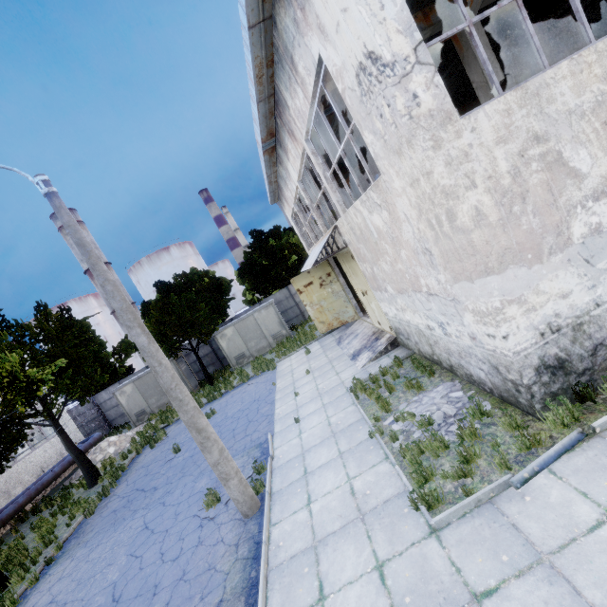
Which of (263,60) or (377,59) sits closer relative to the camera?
(377,59)

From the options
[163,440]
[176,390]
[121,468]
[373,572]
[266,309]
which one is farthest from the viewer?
[266,309]

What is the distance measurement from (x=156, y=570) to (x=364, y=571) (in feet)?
18.2

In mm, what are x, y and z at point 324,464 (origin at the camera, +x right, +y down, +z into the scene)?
(536, 4035, 7617)

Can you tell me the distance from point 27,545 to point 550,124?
21333 millimetres

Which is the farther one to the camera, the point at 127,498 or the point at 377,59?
the point at 127,498

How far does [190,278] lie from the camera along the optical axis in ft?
94.5

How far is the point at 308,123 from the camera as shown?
869cm

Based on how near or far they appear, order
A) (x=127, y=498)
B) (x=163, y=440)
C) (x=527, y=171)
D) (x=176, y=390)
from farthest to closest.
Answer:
(x=163, y=440)
(x=127, y=498)
(x=176, y=390)
(x=527, y=171)

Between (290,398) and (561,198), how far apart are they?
1078 centimetres

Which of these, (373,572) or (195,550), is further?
(195,550)

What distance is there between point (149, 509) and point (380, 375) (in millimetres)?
9056

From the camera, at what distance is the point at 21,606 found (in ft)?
29.0

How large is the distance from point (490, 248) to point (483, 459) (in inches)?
147

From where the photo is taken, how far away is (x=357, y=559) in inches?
195

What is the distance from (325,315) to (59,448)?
21.4 metres

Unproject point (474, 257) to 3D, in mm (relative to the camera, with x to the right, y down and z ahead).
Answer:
(2895, -778, 5133)

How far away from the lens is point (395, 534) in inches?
197

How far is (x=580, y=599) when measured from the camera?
3256 mm

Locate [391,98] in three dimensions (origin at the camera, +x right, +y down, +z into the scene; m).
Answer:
(1.40, -3.27, 4.83)

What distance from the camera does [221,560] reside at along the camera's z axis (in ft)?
21.2

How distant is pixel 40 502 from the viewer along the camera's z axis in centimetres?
1838

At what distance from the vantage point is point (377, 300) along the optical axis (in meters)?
11.6
